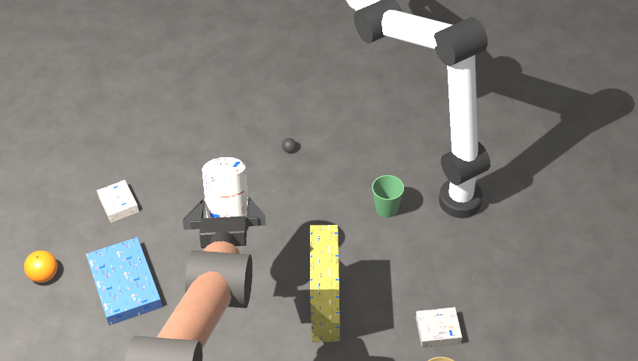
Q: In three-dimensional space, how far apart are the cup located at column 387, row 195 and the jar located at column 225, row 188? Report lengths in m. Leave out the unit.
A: 0.55
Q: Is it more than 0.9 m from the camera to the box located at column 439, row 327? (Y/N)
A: Y.
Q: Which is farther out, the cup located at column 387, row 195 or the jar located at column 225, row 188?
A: cup
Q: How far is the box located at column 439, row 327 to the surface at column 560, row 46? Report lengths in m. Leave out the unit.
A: 0.98
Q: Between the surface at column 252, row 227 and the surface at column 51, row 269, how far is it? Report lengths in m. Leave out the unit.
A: 0.46
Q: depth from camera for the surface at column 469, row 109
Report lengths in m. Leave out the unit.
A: 2.20
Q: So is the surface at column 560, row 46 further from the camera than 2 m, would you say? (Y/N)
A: Y.
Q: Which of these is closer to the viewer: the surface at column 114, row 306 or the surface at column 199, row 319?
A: surface at column 199, row 319
